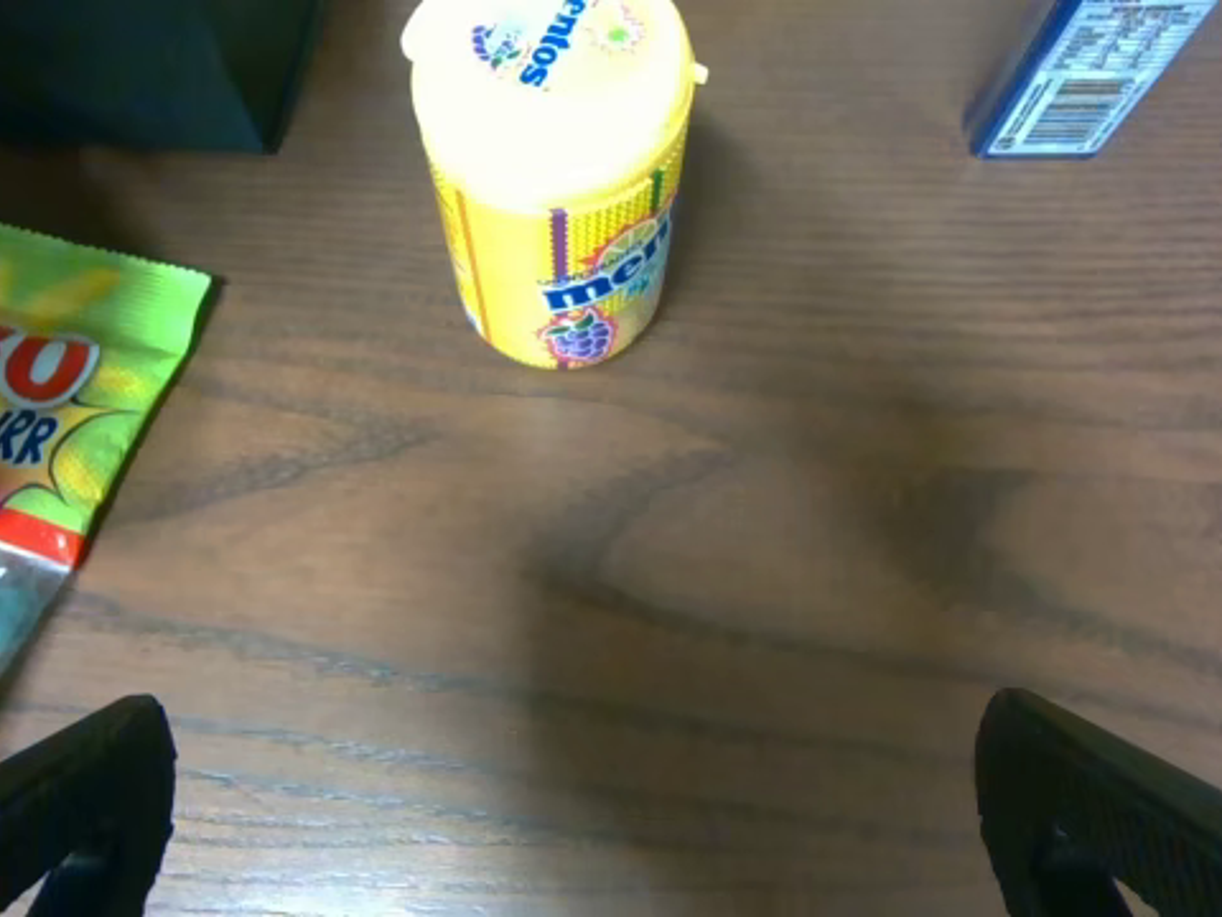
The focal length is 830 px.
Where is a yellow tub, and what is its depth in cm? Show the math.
Pixel: (556, 179)
Edges: (434, 184), (678, 184)
Size in the image = 678 - 434 = 244 px
True size ≈ 5.0 cm
Depth = focal length * true size / size in the image = 830 * 5.0 / 244 = 17.0 cm
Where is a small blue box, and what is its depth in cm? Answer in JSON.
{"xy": [1090, 64], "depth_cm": 21.8}
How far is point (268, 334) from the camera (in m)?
0.24
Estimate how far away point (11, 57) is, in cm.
23.0
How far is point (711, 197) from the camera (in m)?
0.25
